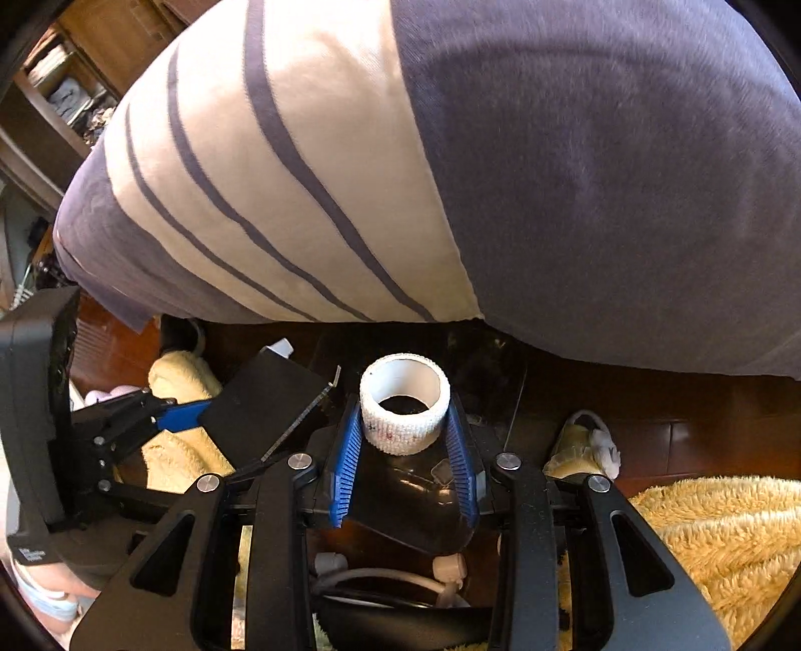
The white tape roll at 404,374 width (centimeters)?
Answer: 3.1
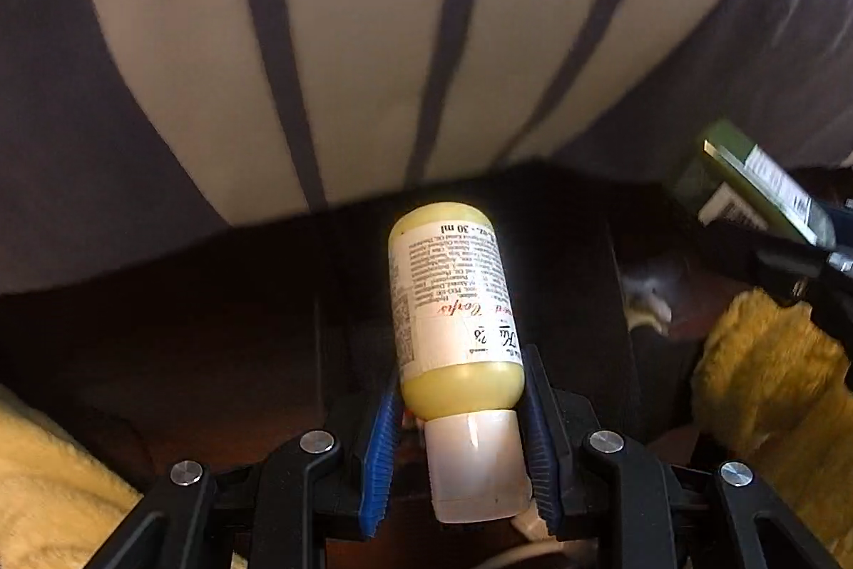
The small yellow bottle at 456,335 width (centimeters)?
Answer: 2.8
